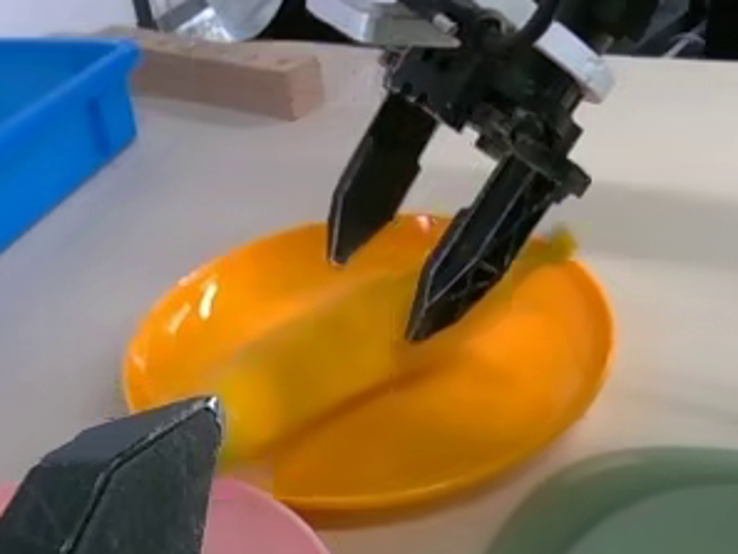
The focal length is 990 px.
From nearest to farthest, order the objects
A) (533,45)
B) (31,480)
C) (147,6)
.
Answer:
(31,480) → (533,45) → (147,6)

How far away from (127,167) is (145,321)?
0.803 ft

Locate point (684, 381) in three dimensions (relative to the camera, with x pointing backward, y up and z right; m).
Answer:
(-0.375, -0.041, 0.124)

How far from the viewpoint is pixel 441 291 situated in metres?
0.348

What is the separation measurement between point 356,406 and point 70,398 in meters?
0.131

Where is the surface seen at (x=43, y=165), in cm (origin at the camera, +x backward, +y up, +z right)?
(-57.9, 6.1, -18.1)

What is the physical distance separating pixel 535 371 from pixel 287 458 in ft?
0.339

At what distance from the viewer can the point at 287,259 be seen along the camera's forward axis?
0.454 meters

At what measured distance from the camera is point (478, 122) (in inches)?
13.09

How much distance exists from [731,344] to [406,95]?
0.171 meters

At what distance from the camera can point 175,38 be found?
747 mm

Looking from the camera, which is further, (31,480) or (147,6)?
(147,6)

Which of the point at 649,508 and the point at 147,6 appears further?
the point at 147,6

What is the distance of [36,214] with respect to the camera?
0.580 metres

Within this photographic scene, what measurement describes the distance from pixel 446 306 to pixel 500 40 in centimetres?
9.6

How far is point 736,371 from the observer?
37.8 centimetres

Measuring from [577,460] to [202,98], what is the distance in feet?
1.515

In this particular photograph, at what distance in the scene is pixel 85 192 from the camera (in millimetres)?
615

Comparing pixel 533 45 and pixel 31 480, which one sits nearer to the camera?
pixel 31 480

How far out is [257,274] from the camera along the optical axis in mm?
448

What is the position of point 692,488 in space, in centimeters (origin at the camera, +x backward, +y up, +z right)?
(-31.9, -7.1, 11.0)

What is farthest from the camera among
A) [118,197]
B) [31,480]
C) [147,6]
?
[147,6]

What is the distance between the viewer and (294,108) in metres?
0.668
